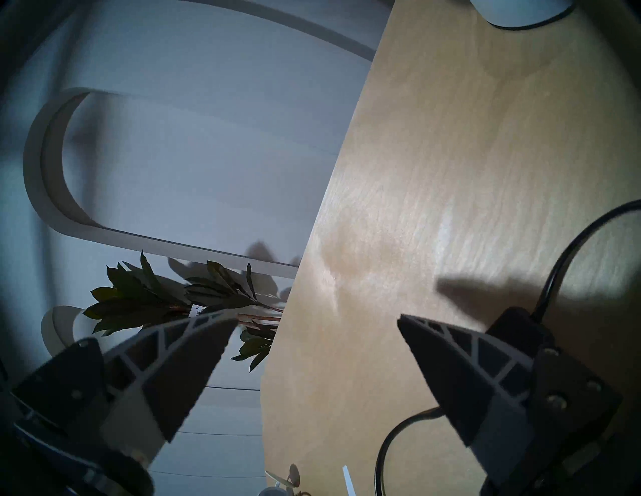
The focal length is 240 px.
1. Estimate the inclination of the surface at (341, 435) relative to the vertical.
90 degrees.
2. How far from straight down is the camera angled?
69 degrees.
